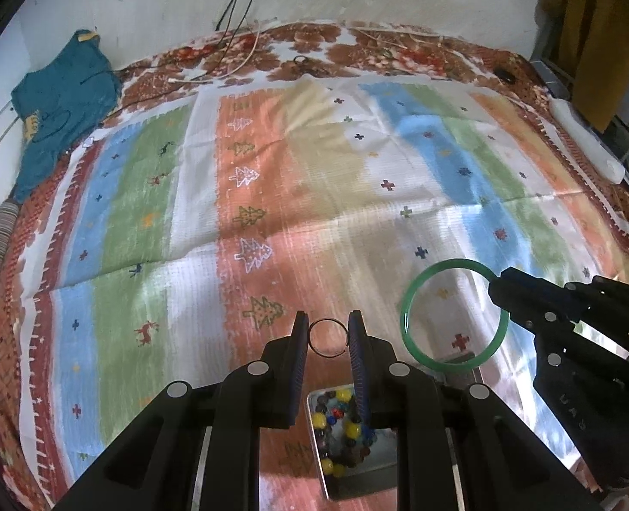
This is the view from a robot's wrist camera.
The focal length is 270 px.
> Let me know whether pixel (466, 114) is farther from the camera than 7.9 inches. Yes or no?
Yes
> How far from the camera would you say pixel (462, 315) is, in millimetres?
251 millimetres
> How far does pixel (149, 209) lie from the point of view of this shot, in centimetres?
31.8 centimetres
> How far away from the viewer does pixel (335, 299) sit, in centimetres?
27.0 centimetres
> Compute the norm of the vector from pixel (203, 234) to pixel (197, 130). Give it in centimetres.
23.3 centimetres
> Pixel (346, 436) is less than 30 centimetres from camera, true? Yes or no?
Yes
